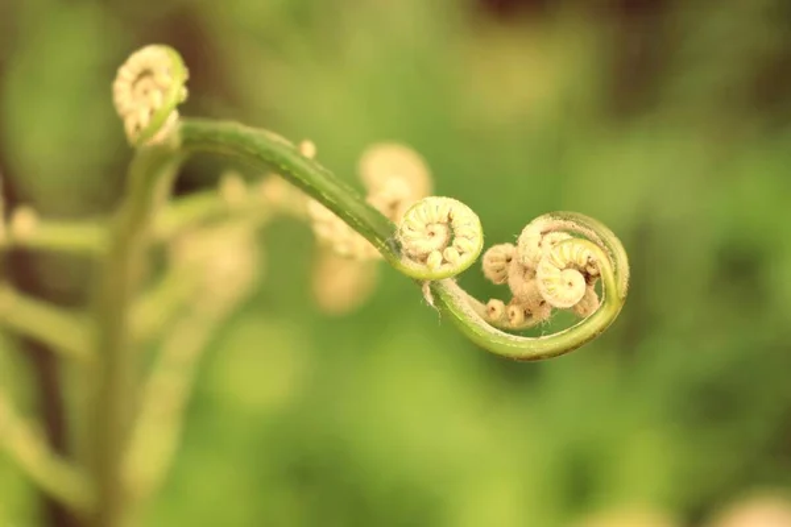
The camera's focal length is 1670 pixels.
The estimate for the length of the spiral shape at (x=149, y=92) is 0.013 m.
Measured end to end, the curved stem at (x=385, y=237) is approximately 0.055 m.
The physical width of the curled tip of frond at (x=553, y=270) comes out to 0.018 m.
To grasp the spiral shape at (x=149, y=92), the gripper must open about 0.009 m.
